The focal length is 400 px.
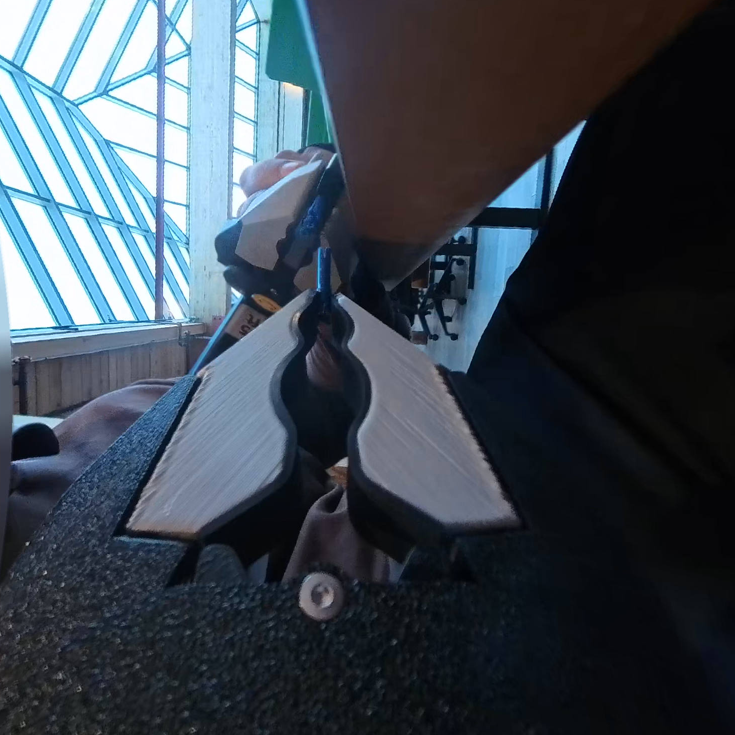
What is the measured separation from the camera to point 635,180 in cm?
23.6

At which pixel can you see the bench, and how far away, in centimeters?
(469,13), 3.8 centimeters

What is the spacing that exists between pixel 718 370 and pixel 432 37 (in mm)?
211

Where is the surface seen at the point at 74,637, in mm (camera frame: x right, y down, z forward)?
(-37, 33, 50)

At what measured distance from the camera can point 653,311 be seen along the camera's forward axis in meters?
0.22

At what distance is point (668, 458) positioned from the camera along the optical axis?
20.1cm

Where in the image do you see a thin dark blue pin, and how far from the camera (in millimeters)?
(322,273), 145 millimeters

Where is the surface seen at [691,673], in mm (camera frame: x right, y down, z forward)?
(96, 90, 142)

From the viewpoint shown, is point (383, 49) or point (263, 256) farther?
point (263, 256)

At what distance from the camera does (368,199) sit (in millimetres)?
96

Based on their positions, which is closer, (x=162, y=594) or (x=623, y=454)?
(x=162, y=594)

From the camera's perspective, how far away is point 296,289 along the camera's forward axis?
0.800 feet

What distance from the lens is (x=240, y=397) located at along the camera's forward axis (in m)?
0.09

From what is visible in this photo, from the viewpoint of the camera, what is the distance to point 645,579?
182 mm

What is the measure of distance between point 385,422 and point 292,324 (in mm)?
44

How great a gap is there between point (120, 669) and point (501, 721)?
1.62 inches

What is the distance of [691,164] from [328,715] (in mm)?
272

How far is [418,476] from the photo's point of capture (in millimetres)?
75
